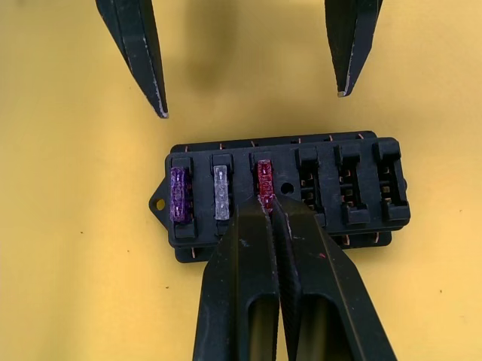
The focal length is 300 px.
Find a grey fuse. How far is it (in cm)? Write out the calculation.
Position in the image: (222, 193)
Edge pixels: (220, 165), (222, 219)
Apparent span = √((222 − 220)² + (219 − 165)²) = 54 px
Actual span ≈ 2.0 cm
Distance = focal length × actual span / apparent span = 300 × 2.0 / 54 = 11.1 cm
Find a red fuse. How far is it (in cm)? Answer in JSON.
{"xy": [264, 174], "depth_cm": 10.9}
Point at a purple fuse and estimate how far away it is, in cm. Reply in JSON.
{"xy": [178, 193], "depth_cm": 10.6}
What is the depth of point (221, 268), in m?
0.065
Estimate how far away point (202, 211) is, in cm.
11.0
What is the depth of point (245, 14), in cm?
15.5
